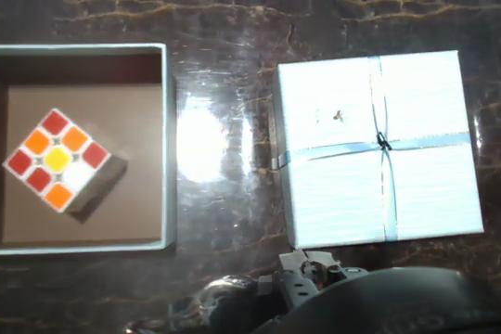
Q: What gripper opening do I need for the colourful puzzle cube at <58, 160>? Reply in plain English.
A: I'd estimate 2.7 inches.
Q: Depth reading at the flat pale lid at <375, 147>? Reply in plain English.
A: It's 13.3 inches away.
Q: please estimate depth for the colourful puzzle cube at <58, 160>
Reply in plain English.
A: It's 11.9 inches away.
